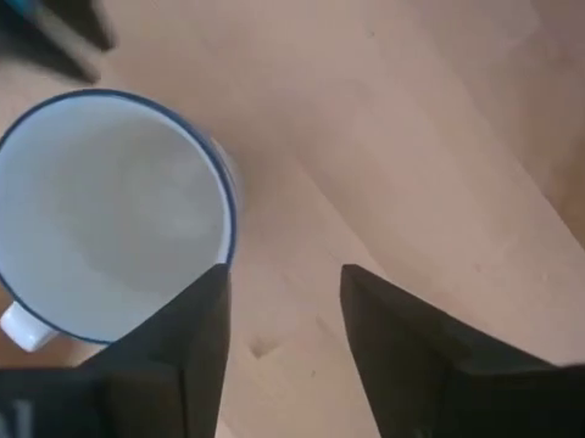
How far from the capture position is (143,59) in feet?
0.701

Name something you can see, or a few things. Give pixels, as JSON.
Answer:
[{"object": "white mug", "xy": [105, 213]}]

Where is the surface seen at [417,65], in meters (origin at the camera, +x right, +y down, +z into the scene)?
(0.065, -0.081, 0.214)

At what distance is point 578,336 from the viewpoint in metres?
0.242

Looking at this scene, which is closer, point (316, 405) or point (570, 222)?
point (570, 222)

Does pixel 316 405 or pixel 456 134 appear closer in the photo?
pixel 456 134

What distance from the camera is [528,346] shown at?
0.243m

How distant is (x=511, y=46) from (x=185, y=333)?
225 mm

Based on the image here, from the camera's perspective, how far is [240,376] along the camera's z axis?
24.8cm

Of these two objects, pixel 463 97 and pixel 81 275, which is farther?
pixel 463 97

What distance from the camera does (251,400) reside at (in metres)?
0.251

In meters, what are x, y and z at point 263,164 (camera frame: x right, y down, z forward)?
(-0.017, -0.031, 0.224)

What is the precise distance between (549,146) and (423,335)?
202 millimetres

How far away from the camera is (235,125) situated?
220mm

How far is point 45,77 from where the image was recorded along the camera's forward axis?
0.215 metres

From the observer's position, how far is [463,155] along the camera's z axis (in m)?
0.223

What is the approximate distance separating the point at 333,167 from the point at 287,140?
3.0 centimetres

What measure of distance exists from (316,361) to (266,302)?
1.92 inches
